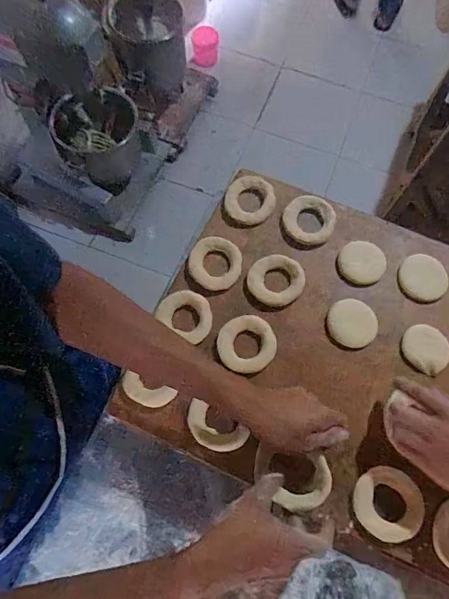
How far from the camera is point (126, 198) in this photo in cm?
181.2

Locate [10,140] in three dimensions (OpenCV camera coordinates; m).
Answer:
(-0.782, -0.584, 1.543)

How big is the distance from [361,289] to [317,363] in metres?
0.126

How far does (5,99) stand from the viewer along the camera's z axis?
1496 millimetres

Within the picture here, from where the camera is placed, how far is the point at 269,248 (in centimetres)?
60.5

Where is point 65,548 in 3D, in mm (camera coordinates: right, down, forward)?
(-187, 292, 497)

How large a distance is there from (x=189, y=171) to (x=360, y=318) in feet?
5.237

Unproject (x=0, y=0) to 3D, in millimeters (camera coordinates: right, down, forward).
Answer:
(-662, -888, 1247)

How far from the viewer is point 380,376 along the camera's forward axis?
544mm

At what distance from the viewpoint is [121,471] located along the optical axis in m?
0.525

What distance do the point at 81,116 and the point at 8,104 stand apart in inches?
10.14

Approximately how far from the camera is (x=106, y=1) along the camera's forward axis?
5.057ft

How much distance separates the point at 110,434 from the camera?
1.759 feet

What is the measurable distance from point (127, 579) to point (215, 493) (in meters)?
0.164

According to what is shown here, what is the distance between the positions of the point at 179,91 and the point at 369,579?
2.027 metres

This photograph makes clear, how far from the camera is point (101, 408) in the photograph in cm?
54.0

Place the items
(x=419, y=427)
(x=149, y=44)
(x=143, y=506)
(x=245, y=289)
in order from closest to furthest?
(x=419, y=427) → (x=143, y=506) → (x=245, y=289) → (x=149, y=44)

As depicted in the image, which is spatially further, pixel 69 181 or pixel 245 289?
pixel 69 181

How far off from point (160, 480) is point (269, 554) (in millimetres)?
185

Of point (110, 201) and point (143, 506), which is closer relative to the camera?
point (143, 506)

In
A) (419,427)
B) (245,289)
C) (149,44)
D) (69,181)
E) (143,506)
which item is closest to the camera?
(419,427)

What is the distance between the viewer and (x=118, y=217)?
1.698 m

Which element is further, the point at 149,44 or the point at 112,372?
the point at 149,44
